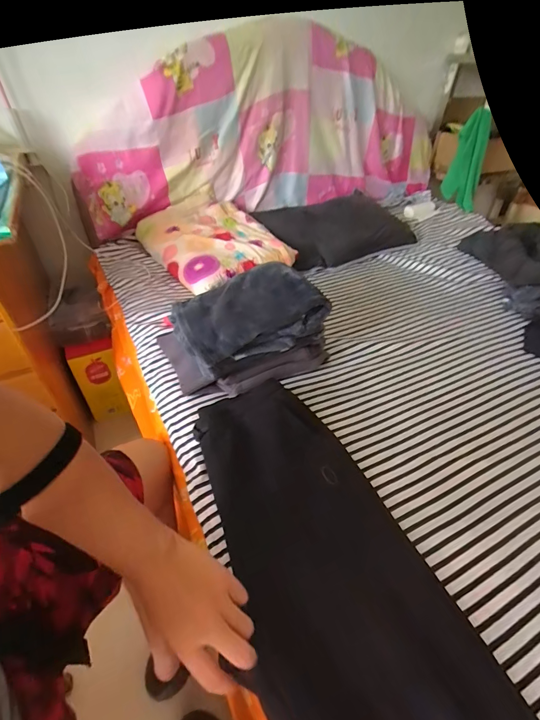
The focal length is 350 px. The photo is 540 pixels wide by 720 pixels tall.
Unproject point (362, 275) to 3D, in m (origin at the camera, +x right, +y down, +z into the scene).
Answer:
(0.320, -0.294, 1.204)

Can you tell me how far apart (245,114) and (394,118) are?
65.1 centimetres

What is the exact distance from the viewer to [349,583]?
0.46 metres

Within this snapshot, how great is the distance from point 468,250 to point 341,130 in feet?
2.21

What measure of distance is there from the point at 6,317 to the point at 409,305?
3.432 feet

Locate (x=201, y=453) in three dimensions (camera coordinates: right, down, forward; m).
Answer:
(-0.125, 0.170, 0.631)

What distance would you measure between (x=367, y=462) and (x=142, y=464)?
0.42 meters

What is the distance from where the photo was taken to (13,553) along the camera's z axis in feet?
1.29

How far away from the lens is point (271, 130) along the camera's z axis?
1267mm

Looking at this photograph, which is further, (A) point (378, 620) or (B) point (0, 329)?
(B) point (0, 329)

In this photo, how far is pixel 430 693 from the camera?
1.278ft

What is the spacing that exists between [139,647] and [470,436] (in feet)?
2.84

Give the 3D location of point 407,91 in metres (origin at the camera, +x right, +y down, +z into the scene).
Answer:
(0.553, -1.083, 1.403)

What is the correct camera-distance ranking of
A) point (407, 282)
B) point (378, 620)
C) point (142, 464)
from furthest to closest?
point (407, 282)
point (142, 464)
point (378, 620)

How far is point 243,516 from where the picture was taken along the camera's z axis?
0.54 metres

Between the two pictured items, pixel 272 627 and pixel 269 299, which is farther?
pixel 269 299

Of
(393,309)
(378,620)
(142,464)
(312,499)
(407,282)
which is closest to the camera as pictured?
(378,620)

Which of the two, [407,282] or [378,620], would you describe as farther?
[407,282]

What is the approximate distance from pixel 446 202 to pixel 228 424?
1541 millimetres

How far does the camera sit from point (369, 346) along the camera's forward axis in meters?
0.93

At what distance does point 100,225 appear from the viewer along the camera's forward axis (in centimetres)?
118.2

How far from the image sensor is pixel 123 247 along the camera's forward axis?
1166 millimetres

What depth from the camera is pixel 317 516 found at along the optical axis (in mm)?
525
